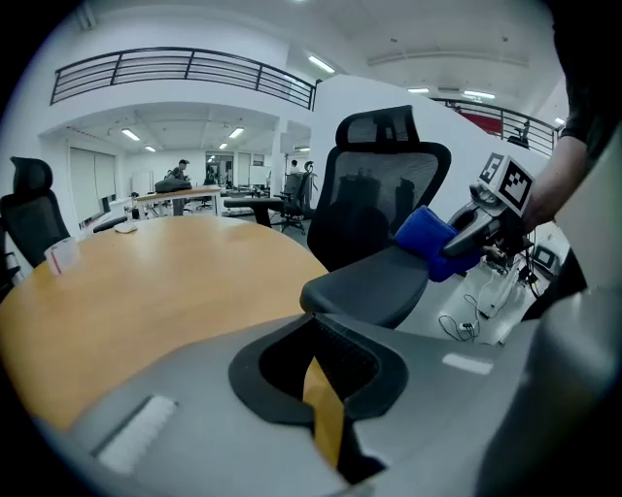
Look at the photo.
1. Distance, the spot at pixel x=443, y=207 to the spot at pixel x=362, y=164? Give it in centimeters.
Around 219.5 centimeters, point to point.
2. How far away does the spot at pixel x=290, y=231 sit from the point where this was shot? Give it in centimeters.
About 259.8 centimeters.
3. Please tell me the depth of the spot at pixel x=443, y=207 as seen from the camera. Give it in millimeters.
Looks like 1765 millimeters.
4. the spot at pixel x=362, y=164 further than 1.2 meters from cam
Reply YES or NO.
NO
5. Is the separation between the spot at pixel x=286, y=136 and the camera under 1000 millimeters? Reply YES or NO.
NO
